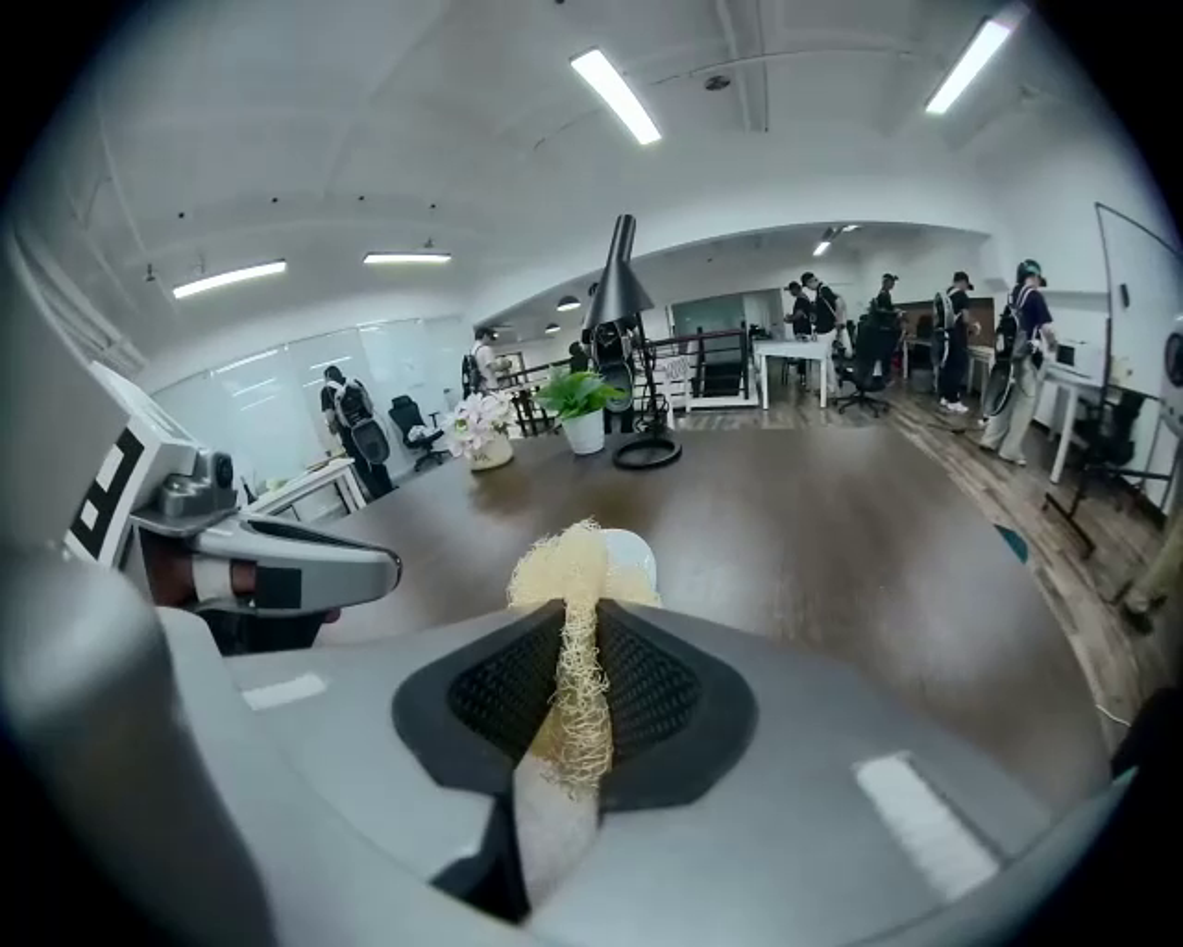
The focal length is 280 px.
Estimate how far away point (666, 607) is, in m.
0.226
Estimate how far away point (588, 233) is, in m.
3.019
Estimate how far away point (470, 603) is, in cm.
27.1
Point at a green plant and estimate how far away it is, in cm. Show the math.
Position in the image: (568, 396)
Endpoints: (558, 414), (597, 375)
Size in the image = √((597 - 558)² + (414 - 375)²) = 55 px
Real size ≈ 12.2 cm
Depth = focal length · real size / size in the image = 280 · 12.2 / 55 = 62.1 cm
